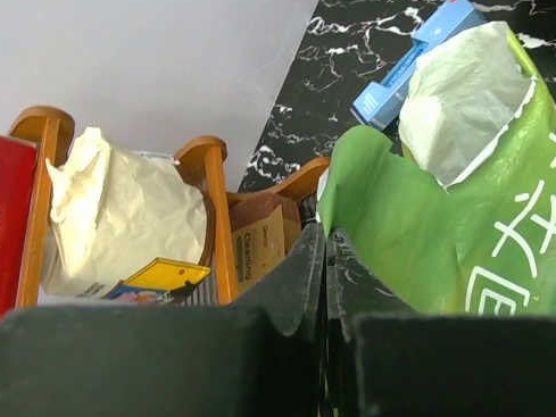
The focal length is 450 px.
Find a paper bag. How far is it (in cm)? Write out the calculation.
Position in the image: (127, 220)
Opposite edges: (51, 212), (207, 220)
Span in pixels = √((207 - 51)² + (220 - 212)²) = 156 px
Real span ≈ 11.7 cm
Depth = focal length · real span / span in pixels = 450 · 11.7 / 156 = 33.8 cm
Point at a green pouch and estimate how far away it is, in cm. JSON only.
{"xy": [531, 236], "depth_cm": 20.9}
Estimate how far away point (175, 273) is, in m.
0.37
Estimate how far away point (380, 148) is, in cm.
16.8
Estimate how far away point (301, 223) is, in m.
0.54
